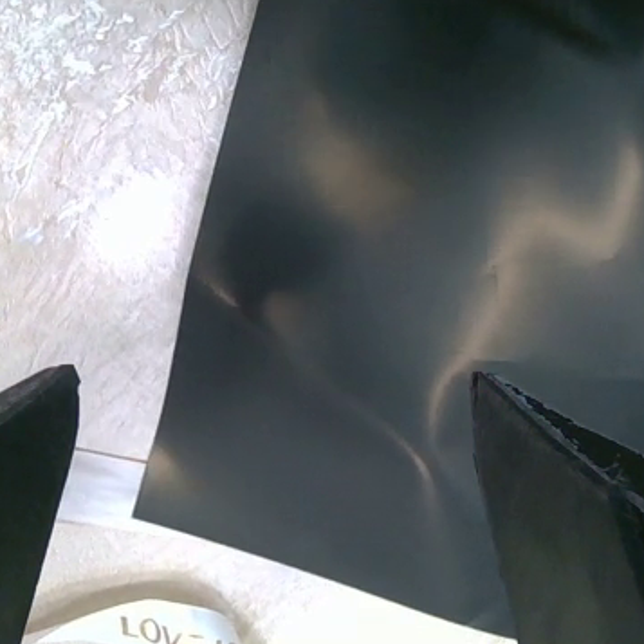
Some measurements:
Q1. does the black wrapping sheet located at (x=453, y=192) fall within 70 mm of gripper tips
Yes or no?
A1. no

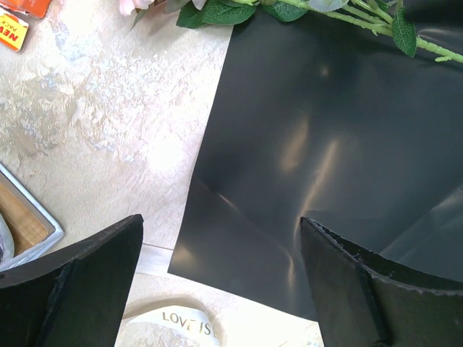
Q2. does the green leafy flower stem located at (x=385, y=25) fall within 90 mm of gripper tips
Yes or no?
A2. no

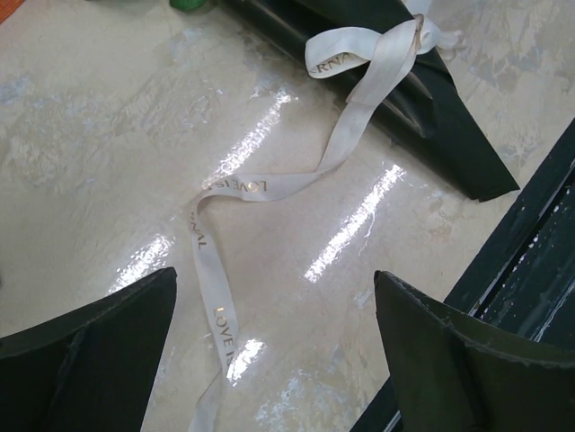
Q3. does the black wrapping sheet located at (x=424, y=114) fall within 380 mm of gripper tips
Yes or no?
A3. yes

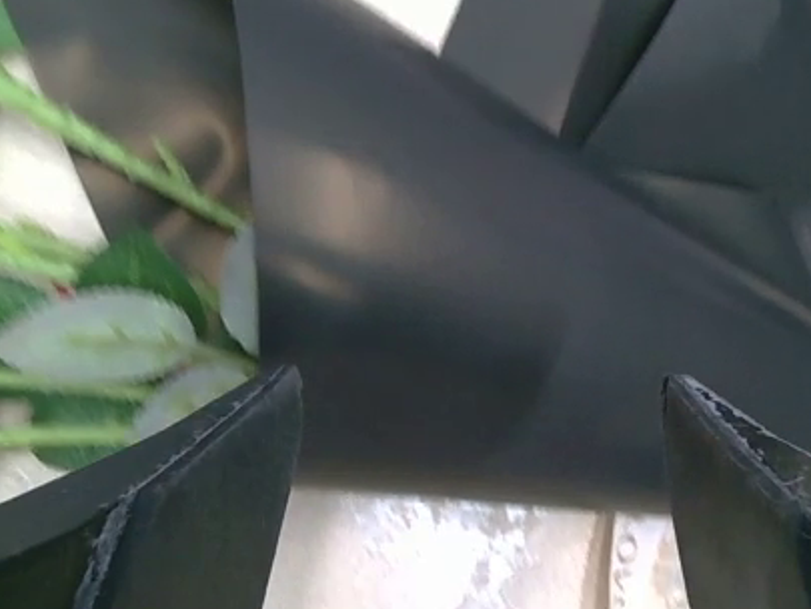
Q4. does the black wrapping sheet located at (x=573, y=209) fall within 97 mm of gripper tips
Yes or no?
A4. yes

